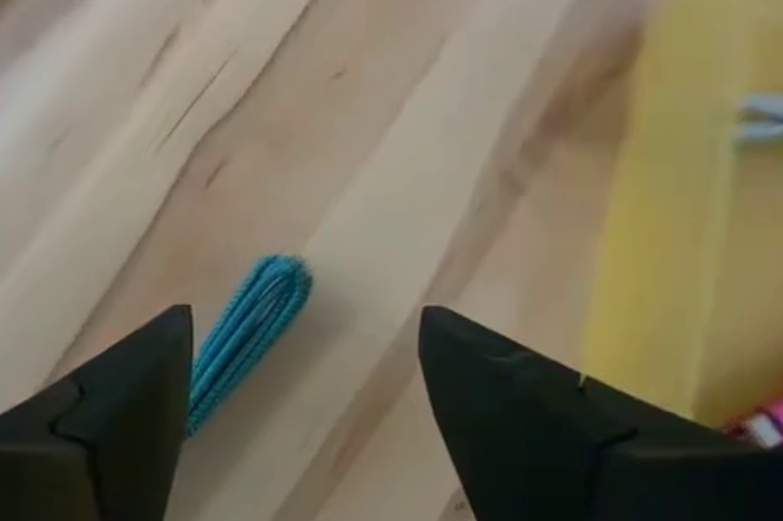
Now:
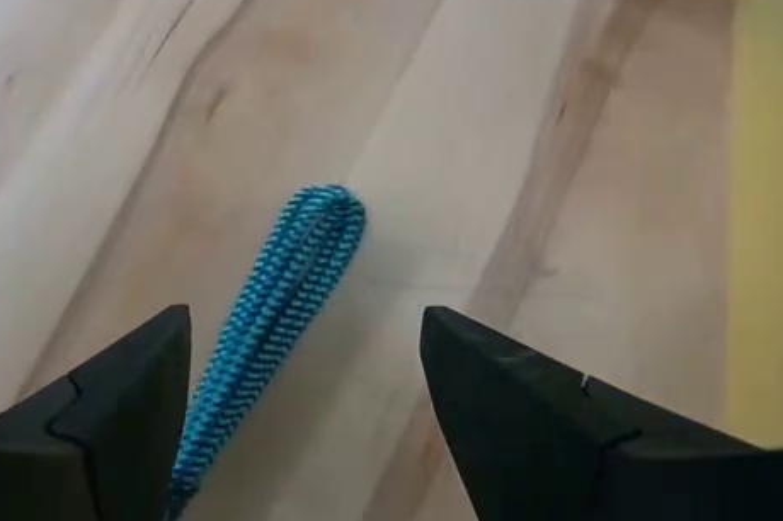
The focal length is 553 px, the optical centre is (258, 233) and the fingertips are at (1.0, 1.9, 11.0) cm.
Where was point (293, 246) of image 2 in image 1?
[255, 299]
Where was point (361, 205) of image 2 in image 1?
[308, 275]
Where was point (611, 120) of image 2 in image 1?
[515, 224]
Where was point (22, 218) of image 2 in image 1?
[59, 249]
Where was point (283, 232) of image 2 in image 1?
[249, 286]
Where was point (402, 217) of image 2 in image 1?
[345, 279]
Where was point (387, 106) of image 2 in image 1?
[345, 191]
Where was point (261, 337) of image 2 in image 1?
[224, 363]
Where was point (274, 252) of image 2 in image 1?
[241, 300]
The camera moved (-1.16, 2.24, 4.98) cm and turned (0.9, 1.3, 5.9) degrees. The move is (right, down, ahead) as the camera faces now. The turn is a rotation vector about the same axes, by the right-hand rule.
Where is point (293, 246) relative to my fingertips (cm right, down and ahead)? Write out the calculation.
Match in image 1: (255, 299)
Lens distortion: small
Without the rotation = (255, 299) rotated by (-0.9, -1.3, -5.9) degrees = (250, 308)
Parallax in y = 308 - 246 = 62 px
Pixels from centre = 308 - 233 = 75 px
Depth = (focal length * move down - pixels from centre * move ahead) / parallax = (553 * 2.24 - 75 * 4.98) / 62 = (1238.72 - 373.5) / 62 = 865.22 / 62 = 14.0 cm
Right of the camera = (x - centre x) * depth / focal length = (293 - 258) * 14.0 / 553 = 0.9 cm
Down from the camera = (y - centre y) * depth / focal length = (246 - 233) * 14.0 / 553 = 0.3 cm
From the fingertips = (right, down, depth) - fingertips = (0.9, 0.3, 14.0) - (1.0, 1.9, 11.0) = (-0.1, -1.6, 3.0) cm
Between the fingers? no
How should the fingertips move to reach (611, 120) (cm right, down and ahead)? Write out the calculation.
Match in image 1: (515, 224)
Lens distortion: small
Without the rotation = (515, 224) rotated by (-0.9, -1.3, -5.9) degrees = (498, 207)
Parallax in x = 498 - 611 = -113 px
Pixels from centre = 498 - 258 = 240 px
Depth = (focal length * move right - pixels from centre * move ahead) / parallax = (553 * (-1.16) - 240 * 4.98) / (-113) = (-641.48 - 1195.2) / (-113) = -1836.68 / (-113) = 16.3 cm
Right of the camera = (x - centre x) * depth / focal length = (611 - 258) * 16.3 / 553 = 10.4 cm
Down from the camera = (y - centre y) * depth / focal length = (120 - 233) * 16.3 / 553 = -3.3 cm
From the fingertips = (right, down, depth) - fingertips = (10.4, -3.3, 16.3) - (1.0, 1.9, 11.0) = (9.4, -5.2, 5.3) cm
Between the fingers? no
